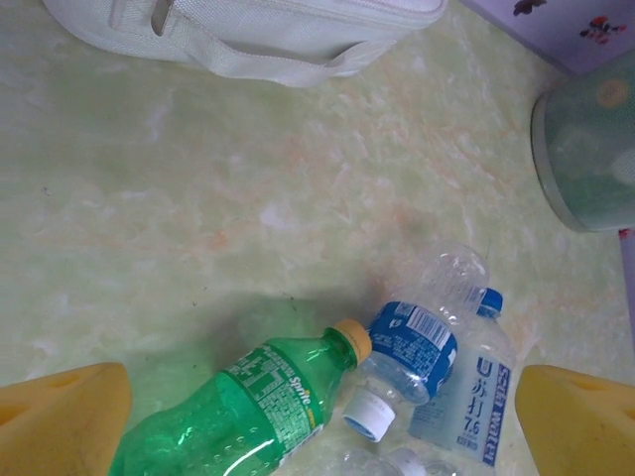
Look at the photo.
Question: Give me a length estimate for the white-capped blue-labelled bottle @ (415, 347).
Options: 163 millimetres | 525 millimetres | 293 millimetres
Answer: 163 millimetres

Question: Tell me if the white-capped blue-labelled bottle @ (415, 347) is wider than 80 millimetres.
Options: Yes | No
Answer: No

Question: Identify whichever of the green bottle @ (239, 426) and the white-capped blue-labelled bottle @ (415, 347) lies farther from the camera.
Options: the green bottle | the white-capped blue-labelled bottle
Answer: the white-capped blue-labelled bottle

